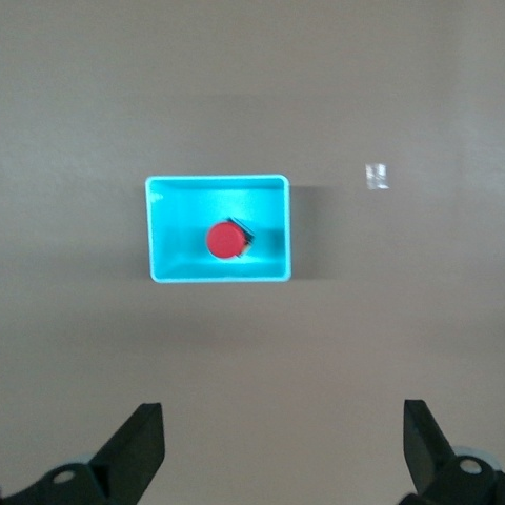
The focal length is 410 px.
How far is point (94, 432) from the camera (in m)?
0.514
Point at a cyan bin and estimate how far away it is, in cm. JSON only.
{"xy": [218, 182], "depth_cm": 44.0}
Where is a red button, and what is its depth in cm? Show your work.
Position in the image: (223, 238)
Opposite edges: (212, 226), (240, 254)
Size in the image = sqrt((240 - 212)^2 + (254 - 226)^2) = 40 px
Physical size ≈ 4.0 cm
Distance from the camera = focal length * physical size / size in the image = 410 * 4.0 / 40 = 41.0 cm
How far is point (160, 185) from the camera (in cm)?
43.0
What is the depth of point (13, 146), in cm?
46.8
